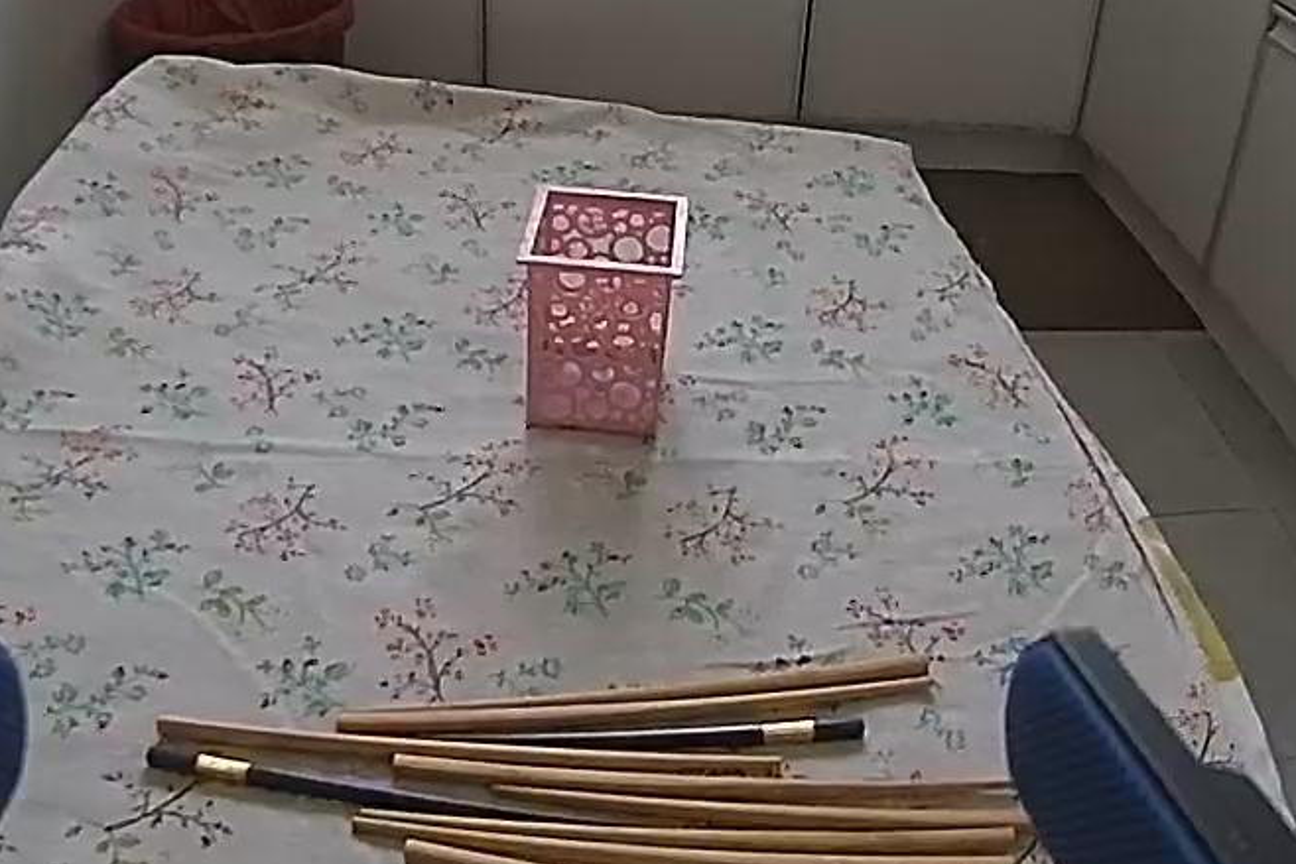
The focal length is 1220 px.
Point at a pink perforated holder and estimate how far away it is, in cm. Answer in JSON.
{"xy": [605, 339], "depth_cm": 58.4}
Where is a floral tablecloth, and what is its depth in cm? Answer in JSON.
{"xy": [369, 447], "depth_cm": 60.4}
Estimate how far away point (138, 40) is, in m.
1.179
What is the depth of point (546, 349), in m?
0.594
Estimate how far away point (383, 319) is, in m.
0.697
